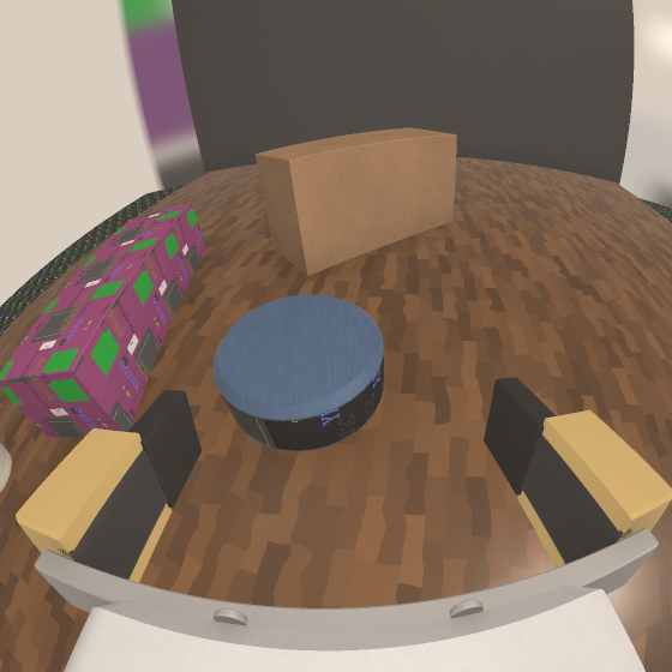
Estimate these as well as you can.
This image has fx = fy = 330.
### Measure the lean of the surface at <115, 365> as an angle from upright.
approx. 0 deg

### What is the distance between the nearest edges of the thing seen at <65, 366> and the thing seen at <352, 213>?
approx. 8.0cm

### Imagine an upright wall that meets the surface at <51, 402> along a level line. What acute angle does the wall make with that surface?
approx. 0 deg

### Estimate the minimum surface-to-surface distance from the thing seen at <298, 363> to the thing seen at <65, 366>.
approx. 6.5cm

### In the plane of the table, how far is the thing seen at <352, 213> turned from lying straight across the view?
approx. 33 deg

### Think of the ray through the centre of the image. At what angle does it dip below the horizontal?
approx. 41 deg

